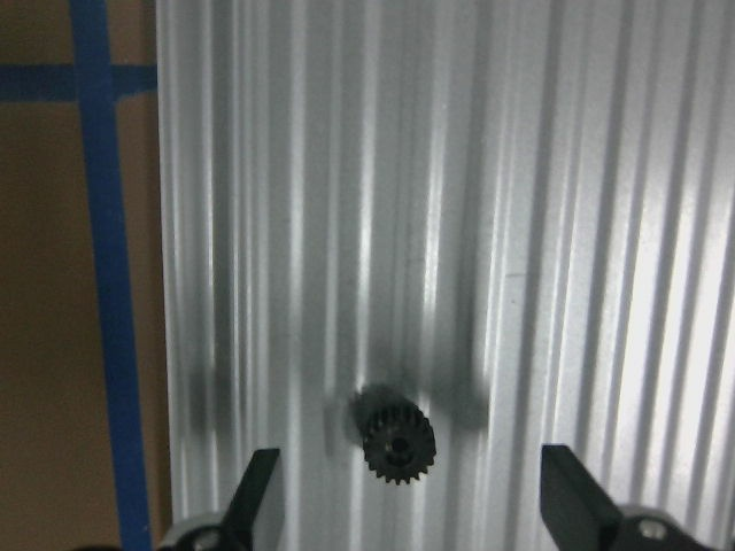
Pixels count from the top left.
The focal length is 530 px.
**Question:** Does the gear at (399, 444) measure less than 43 mm from side to side? Reply YES or NO.
**Answer:** YES

**Question:** From this vantage point, how far off is the gear at (399, 444), in millimetres? A rough figure will do.
**Answer:** 161 mm, roughly.

